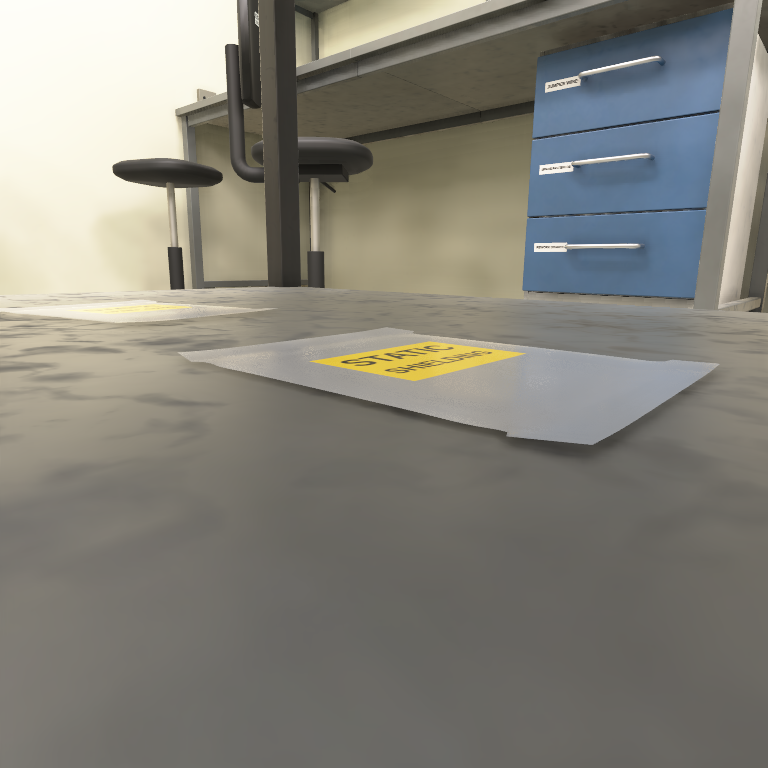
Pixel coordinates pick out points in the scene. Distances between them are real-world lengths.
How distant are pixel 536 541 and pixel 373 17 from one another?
297.4 centimetres

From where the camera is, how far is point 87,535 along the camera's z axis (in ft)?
0.261

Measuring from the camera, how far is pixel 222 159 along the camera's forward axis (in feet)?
8.194

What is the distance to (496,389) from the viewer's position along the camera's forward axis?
0.538 feet

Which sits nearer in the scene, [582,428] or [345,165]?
[582,428]

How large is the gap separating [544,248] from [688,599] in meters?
1.545

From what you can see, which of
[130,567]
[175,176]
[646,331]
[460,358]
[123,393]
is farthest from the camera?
[175,176]

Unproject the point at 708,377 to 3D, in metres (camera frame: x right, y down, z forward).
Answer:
(0.119, -0.002, 0.198)

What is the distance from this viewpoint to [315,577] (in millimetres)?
70

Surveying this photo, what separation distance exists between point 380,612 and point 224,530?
31mm

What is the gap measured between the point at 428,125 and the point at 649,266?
1385 millimetres

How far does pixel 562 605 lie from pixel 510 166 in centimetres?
235.0

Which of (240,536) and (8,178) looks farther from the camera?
(8,178)

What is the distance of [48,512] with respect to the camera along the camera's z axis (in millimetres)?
87

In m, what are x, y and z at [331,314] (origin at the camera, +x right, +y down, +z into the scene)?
(-0.041, -0.054, 0.423)

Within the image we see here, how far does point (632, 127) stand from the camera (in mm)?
1309

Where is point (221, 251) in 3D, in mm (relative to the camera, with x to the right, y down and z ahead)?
(-771, -628, 2565)

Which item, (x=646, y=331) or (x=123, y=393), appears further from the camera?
(x=646, y=331)

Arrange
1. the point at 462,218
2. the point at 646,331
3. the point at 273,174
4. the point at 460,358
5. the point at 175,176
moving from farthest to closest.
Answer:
the point at 462,218 > the point at 175,176 > the point at 273,174 > the point at 646,331 > the point at 460,358

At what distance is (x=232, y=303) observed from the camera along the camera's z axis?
1.714ft

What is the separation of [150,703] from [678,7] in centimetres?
170.3

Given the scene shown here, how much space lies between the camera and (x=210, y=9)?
92.48 inches

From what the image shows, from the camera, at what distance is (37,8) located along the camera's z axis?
1889mm
